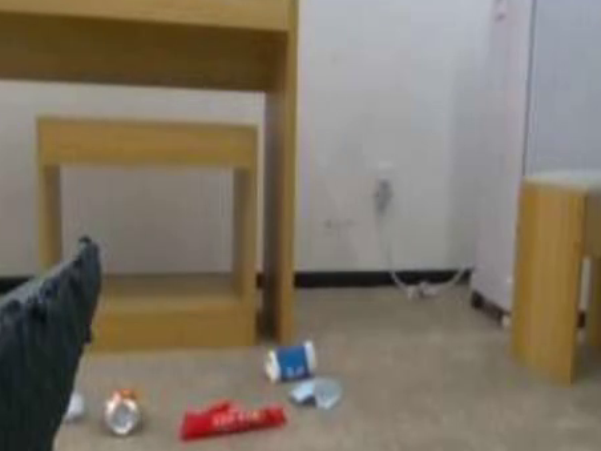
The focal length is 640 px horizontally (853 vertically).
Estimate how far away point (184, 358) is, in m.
1.70
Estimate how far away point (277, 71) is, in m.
1.84
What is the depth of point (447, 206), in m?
2.58
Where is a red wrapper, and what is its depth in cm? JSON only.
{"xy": [224, 419], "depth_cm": 131.5}
